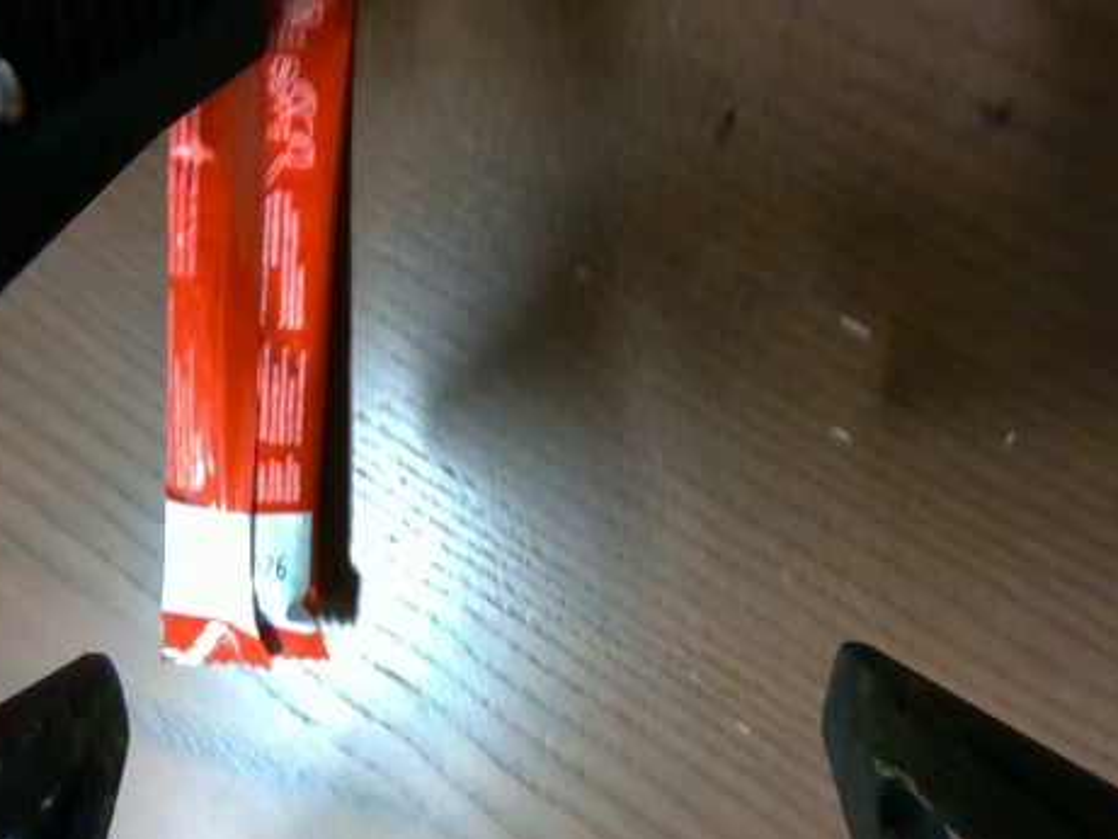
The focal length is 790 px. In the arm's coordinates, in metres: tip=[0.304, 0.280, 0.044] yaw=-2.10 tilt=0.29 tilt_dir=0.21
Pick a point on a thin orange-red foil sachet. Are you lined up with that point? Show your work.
Thin orange-red foil sachet: pixel (260, 149)
Spot straight below the gripper: (519, 560)
Error right in the picture ≈ -0.044 m
Error up in the picture ≈ 0.073 m
Picture right, in the arm's axes = (cos(yaw), sin(yaw)) = (cos(-2.10), sin(-2.10)) = (-0.505, -0.863)
Picture up, in the arm's axes = (-sin(yaw), cos(yaw)) = (0.863, -0.505)
Move = error right · picture right + error up · picture up = -0.044 · (-0.505, -0.863) + 0.073 · (0.863, -0.505) = (0.085, 0.001) m
Goal = tip + move = (0.304, 0.280) + (0.085, 0.001) = (0.389, 0.281) m
Distance to move = √(0.085² + 0.001²) = 0.085 m
Lined up (within 0.02 m)? 0.085 ≥ 0.02, so no
